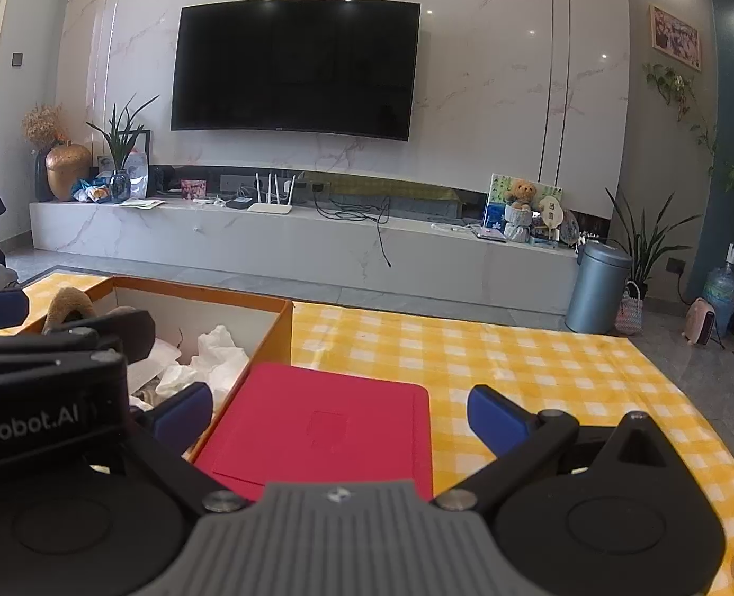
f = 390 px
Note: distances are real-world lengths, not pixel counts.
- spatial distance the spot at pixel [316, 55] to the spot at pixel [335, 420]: 5.7 feet
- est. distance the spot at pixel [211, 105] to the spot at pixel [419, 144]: 3.2 feet
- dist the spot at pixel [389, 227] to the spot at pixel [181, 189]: 3.7 feet
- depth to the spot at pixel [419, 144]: 5.6 feet
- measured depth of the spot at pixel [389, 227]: 5.3 feet
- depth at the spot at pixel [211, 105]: 5.2 feet
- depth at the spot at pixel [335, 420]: 0.6 feet
